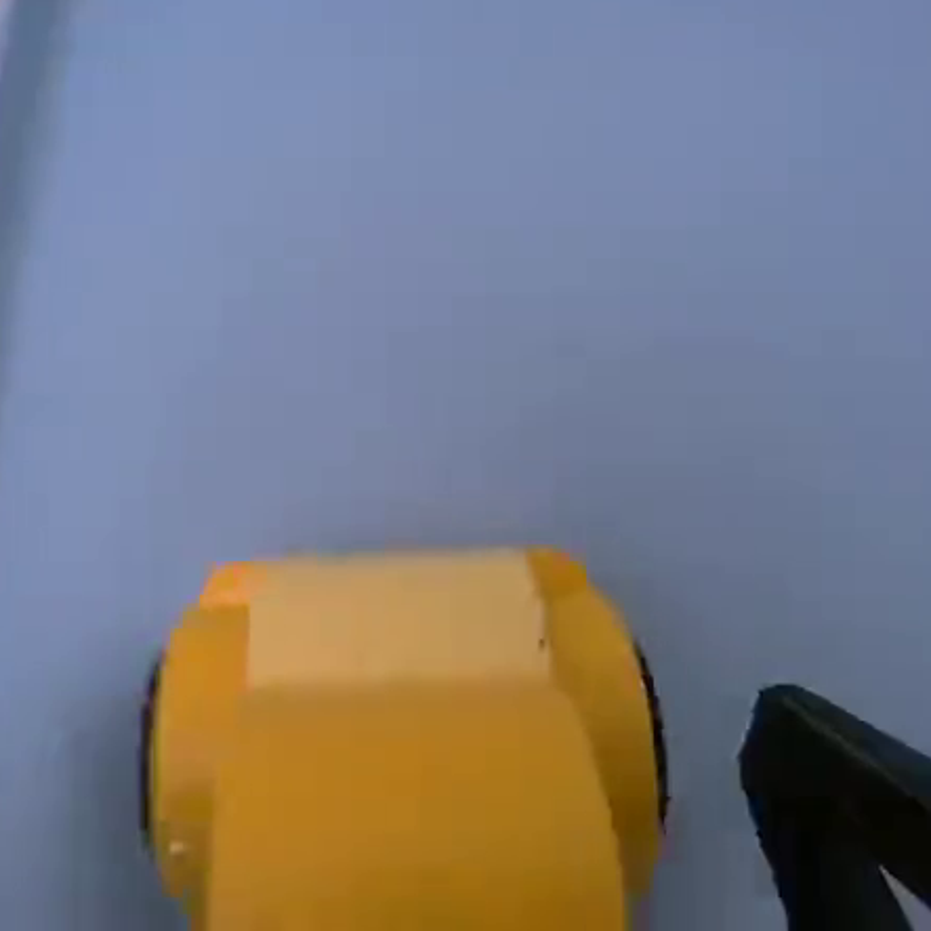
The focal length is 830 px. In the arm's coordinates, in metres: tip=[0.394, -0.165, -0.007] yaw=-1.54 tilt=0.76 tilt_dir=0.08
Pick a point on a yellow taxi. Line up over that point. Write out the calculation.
Yellow taxi: at (404, 766)
Spot straight below the gripper: (359, 738)
Error right in the picture ≈ 0.005 m
Error up in the picture ≈ -0.002 m
Picture right, in the arm's axes = (cos(yaw), sin(yaw)) = (cos(-1.54), sin(-1.54)) = (0.031, -1.000)
Picture up, in the arm's axes = (-sin(yaw), cos(yaw)) = (1.000, 0.031)
Move = error right * picture right + error up * picture up = 0.005 * (0.031, -1.000) + (-0.002) * (1.000, 0.031) = (-0.002, -0.005) m
Target = tip + move = (0.394, -0.165) + (-0.002, -0.005) = (0.392, -0.170) m
Length of the move = sqrt((-0.002)^2 + (-0.005)^2) = 0.005 m
Lined up before the move (within 0.02 m)? 0.005 < 0.02, so yes
